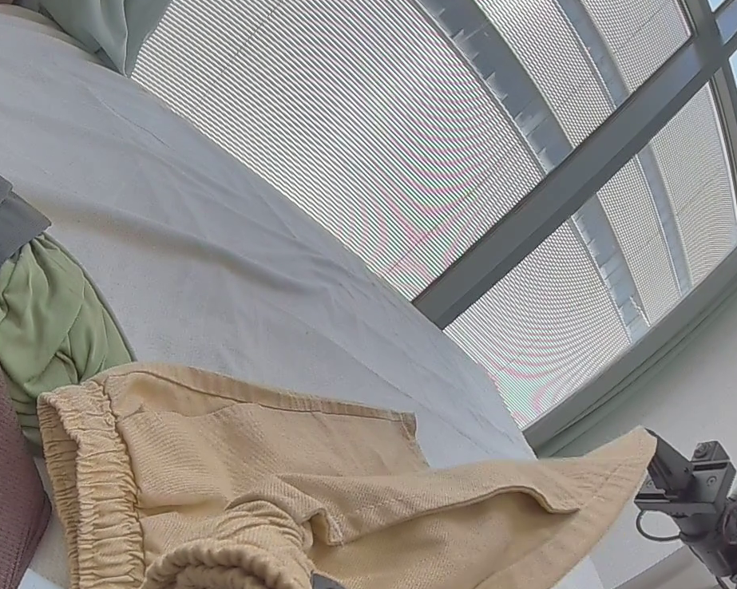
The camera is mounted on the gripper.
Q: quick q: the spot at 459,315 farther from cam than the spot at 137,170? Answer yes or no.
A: Yes.
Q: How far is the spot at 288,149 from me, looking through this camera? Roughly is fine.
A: 1172 millimetres.
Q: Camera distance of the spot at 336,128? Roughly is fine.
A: 1180 millimetres.
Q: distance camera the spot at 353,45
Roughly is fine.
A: 1075 millimetres.
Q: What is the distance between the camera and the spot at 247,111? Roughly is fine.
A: 1076 millimetres.
